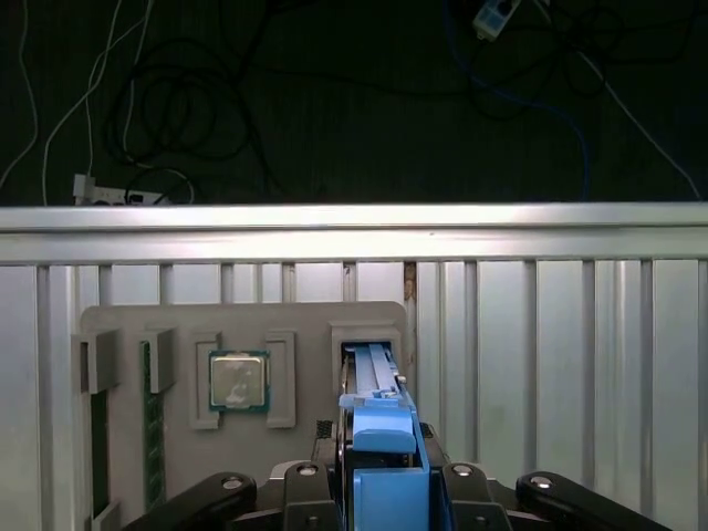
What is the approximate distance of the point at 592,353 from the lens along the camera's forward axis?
0.954 feet

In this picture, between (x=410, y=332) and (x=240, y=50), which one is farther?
(x=240, y=50)

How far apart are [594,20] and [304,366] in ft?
4.153

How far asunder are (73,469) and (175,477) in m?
0.071

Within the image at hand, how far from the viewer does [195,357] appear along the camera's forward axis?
0.872 feet

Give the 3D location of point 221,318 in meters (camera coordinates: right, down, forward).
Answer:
(-0.083, 0.029, 0.274)

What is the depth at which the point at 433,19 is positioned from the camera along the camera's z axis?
110.1cm

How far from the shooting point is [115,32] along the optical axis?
1110 millimetres

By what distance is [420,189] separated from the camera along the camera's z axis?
1.110 metres

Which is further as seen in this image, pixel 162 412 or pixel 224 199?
pixel 224 199

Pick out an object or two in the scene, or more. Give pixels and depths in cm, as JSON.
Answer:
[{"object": "grey plastic tray", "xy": [300, 321], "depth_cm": 27.6}, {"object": "blue-railed silver metal disk", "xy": [375, 382], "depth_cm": 17.5}]

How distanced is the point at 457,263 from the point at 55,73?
4.204 feet

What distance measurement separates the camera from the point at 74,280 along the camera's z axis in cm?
28.2

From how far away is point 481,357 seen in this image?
0.948 feet

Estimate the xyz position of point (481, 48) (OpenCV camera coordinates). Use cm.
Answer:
(32.5, -56.9, 110.5)

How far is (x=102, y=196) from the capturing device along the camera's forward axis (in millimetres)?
1088

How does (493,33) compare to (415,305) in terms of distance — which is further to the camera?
(493,33)

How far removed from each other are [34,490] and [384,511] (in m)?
0.284
